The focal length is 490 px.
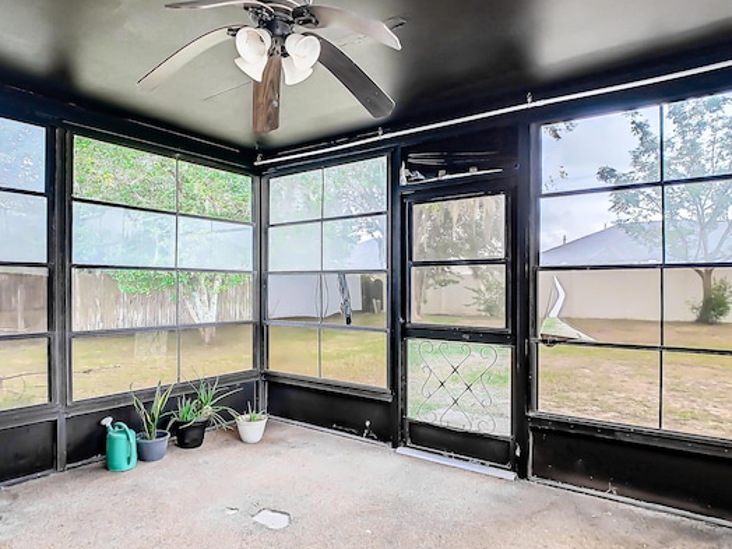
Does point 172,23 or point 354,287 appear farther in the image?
point 354,287

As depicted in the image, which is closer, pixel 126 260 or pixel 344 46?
pixel 344 46

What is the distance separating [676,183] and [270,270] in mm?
3574

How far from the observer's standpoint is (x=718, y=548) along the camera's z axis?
8.24ft

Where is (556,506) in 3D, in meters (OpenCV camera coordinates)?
(1.18, 1.44, 2.99)

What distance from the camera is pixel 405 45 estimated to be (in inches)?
108

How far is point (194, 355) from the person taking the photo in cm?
451

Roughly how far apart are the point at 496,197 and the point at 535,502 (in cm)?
214

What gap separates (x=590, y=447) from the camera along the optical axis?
321 centimetres

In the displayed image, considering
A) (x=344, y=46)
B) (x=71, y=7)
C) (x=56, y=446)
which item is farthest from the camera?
(x=56, y=446)

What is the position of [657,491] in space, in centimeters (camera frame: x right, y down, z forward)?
(179, 133, 298)

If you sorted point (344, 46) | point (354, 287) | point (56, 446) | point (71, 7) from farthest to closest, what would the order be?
point (354, 287)
point (56, 446)
point (344, 46)
point (71, 7)

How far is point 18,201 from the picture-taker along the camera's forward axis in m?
3.39

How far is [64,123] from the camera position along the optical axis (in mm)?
3601

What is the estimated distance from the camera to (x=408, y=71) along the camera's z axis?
3087 mm

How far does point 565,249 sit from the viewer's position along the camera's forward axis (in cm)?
344

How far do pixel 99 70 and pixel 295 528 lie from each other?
9.83ft

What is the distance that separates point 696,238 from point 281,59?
2.61 metres

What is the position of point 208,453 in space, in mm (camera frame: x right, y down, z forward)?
(-1275, 1451, 3870)

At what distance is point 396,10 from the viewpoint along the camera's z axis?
238cm

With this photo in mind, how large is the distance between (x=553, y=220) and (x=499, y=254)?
0.46m

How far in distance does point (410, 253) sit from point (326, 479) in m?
1.92

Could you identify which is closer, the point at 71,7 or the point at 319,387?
the point at 71,7
